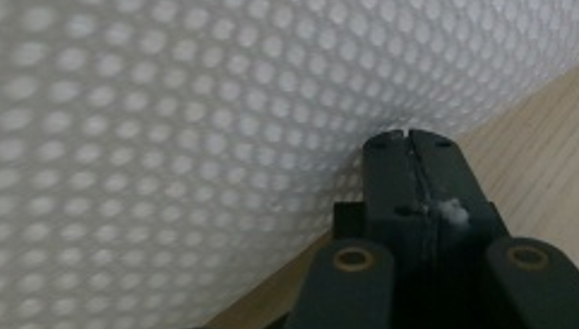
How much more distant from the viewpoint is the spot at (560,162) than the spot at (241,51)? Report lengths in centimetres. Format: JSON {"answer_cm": 5.4}
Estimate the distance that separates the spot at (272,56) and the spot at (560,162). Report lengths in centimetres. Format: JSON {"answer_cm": 9.0}
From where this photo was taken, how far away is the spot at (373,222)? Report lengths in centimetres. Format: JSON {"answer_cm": 7.4}
